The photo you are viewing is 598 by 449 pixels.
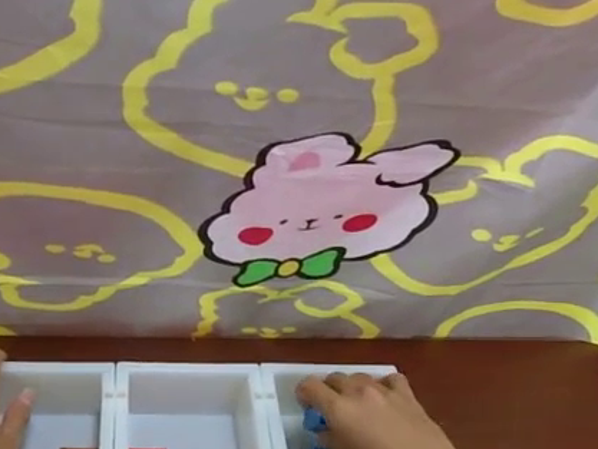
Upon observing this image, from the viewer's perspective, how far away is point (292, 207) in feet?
1.84

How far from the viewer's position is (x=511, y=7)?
452 millimetres

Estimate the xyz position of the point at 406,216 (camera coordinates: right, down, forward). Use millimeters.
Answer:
(89, -6, 605)

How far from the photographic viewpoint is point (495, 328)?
761mm

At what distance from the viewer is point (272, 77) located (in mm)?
459

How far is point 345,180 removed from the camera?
0.55m

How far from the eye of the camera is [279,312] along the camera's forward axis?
681mm

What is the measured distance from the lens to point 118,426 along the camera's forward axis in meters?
0.50

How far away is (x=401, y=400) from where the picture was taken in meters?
0.51

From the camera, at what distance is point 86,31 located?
15.43 inches

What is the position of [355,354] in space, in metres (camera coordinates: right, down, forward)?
(0.063, 0.163, 0.784)
